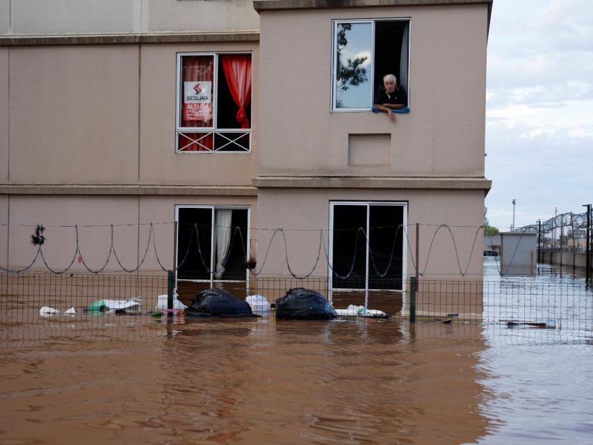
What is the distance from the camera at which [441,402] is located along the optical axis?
22.6ft

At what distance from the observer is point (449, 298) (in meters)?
15.6

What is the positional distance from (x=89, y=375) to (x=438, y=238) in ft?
34.0

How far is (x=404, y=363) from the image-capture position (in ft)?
28.8

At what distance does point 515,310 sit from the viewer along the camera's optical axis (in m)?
14.5

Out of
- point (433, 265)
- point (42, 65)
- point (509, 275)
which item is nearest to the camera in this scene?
point (433, 265)

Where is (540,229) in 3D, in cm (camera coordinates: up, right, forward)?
(-37, 1365, 4296)

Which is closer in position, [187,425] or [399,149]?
[187,425]

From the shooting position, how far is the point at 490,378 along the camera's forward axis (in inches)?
315

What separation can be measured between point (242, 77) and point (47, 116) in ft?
16.8

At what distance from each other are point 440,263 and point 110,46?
32.2 ft

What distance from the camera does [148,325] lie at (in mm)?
11446

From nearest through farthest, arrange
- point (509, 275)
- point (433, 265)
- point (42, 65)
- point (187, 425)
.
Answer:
point (187, 425) < point (433, 265) < point (42, 65) < point (509, 275)

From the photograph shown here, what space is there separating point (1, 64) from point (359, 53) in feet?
30.8

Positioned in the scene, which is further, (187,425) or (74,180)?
(74,180)

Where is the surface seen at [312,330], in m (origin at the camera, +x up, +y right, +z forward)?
(-1.59, 0.23, 11.23)

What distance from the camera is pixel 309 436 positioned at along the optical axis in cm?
578

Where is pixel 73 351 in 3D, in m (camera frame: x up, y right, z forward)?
(-1.52, -2.62, 8.97)

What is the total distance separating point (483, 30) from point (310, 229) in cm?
572

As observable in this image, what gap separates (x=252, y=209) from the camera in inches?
738

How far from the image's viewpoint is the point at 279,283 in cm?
1672

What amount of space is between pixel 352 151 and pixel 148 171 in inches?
211

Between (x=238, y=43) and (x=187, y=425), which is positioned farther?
(x=238, y=43)
